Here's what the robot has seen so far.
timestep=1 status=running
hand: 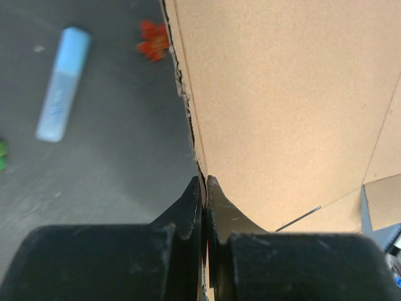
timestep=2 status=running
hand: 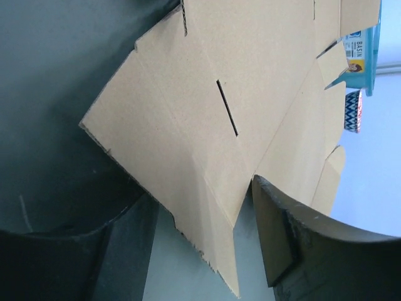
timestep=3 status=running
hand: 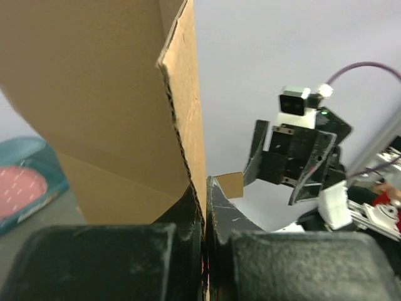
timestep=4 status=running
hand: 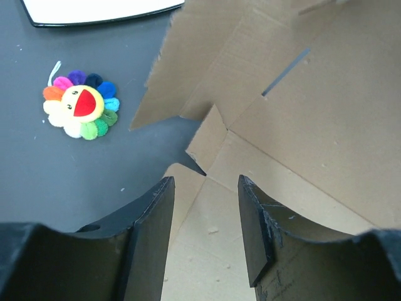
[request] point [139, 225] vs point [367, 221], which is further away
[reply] point [367, 221]
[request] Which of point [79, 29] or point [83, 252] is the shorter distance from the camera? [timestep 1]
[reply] point [83, 252]
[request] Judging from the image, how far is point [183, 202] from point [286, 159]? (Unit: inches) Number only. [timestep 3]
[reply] 12.6
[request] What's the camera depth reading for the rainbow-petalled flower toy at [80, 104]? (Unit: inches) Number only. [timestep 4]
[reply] 9.6
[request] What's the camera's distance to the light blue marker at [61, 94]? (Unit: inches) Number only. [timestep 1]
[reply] 10.2
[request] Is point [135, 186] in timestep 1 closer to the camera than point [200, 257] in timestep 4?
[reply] no
